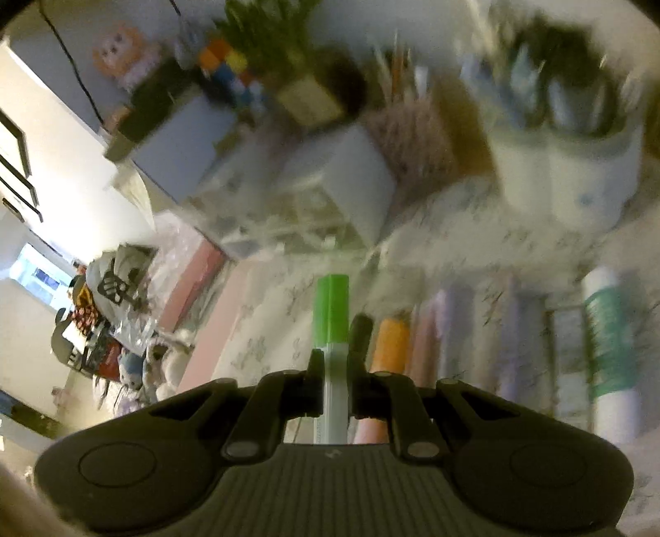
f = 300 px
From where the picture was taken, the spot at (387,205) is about 316 mm away.
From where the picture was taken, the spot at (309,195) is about 255 mm away.
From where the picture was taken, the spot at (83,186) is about 730 mm away.
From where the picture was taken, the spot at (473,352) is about 196 mm away.
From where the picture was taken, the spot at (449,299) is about 221 mm away.
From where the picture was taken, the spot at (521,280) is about 199 mm away.
